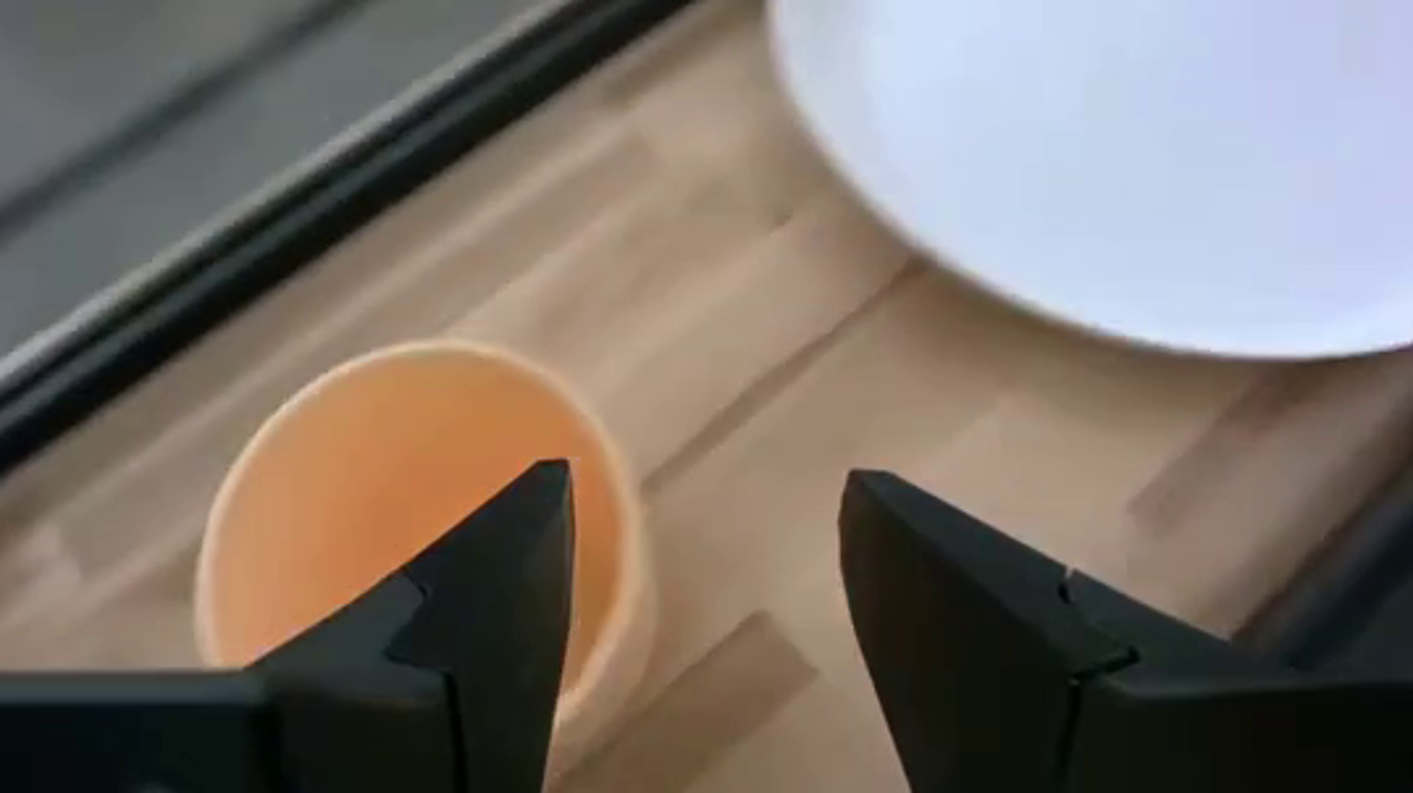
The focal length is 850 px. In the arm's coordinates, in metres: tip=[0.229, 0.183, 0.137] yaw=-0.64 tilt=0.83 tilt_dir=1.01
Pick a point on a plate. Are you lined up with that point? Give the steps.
Plate: pixel (1122, 61)
Going straight down, the gripper lands at: (713, 660)
Error right in the picture ≈ 0.161 m
Error up in the picture ≈ 0.206 m
Picture right, in the arm's axes = (cos(yaw), sin(yaw)) = (cos(-0.64), sin(-0.64)) = (0.802, -0.597)
Picture up, in the arm's axes = (-sin(yaw), cos(yaw)) = (0.597, 0.802)
Move = error right * picture right + error up * picture up = 0.161 * (0.802, -0.597) + 0.206 * (0.597, 0.802) = (0.252, 0.069) m
Goal = tip + move = (0.229, 0.183) + (0.252, 0.069) = (0.481, 0.252) m
Length of the move = sqrt(0.252^2 + 0.069^2) = 0.261 m
Lined up (within 0.02 m)? 0.261 >= 0.02, so no
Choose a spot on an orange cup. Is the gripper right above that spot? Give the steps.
Orange cup: pixel (403, 437)
Going straight down, the gripper lands at: (713, 660)
Error right in the picture ≈ -0.068 m
Error up in the picture ≈ 0.038 m
Picture right, in the arm's axes = (cos(yaw), sin(yaw)) = (cos(-0.64), sin(-0.64)) = (0.802, -0.597)
Picture up, in the arm's axes = (-sin(yaw), cos(yaw)) = (0.597, 0.802)
Move = error right * picture right + error up * picture up = -0.068 * (0.802, -0.597) + 0.038 * (0.597, 0.802) = (-0.032, 0.071) m
Goal = tip + move = (0.229, 0.183) + (-0.032, 0.071) = (0.197, 0.254) m
Length of the move = sqrt((-0.032)^2 + 0.071^2) = 0.078 m
Lined up (within 0.02 m)? 0.078 >= 0.02, so no
